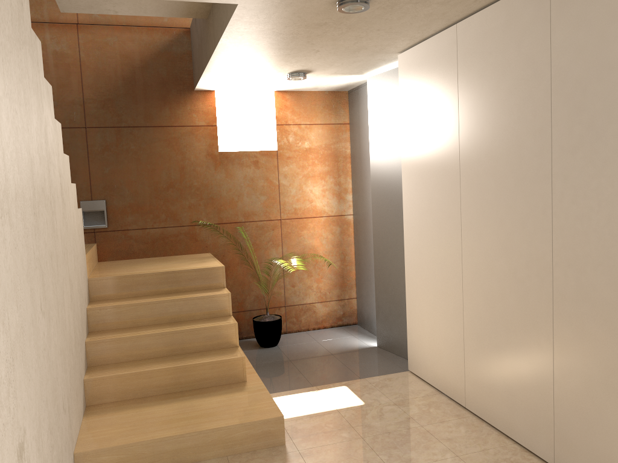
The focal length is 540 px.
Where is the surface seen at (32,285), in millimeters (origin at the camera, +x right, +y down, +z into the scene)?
(-1109, 217, 2149)

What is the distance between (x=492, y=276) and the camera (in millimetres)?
3161

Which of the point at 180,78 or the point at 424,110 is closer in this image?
the point at 424,110

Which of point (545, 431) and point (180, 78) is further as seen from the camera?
point (180, 78)

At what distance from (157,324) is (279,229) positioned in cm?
188

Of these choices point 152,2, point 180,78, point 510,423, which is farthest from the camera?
point 180,78

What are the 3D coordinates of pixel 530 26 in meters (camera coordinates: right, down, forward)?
(1.12, -1.04, 2.71)

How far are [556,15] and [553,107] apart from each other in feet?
1.40

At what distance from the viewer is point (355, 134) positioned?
556cm

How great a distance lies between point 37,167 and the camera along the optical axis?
7.94 ft

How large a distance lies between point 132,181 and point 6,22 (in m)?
3.12

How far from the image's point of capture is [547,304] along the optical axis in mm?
2739

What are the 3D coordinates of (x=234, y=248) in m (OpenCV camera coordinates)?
(-0.76, 0.17, 5.43)

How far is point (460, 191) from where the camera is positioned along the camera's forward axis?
3.42 meters

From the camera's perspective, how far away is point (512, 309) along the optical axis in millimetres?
3004

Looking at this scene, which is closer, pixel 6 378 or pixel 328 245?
pixel 6 378

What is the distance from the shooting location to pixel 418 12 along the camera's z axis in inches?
123

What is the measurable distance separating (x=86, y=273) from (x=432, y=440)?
2.73 metres

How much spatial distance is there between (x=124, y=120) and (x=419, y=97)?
9.19 feet

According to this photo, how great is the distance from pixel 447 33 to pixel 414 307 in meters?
1.98

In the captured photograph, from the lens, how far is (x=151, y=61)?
5.07 meters

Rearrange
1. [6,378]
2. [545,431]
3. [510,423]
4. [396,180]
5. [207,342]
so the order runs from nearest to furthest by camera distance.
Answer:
[6,378], [545,431], [510,423], [207,342], [396,180]

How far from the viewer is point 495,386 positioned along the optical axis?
321 cm
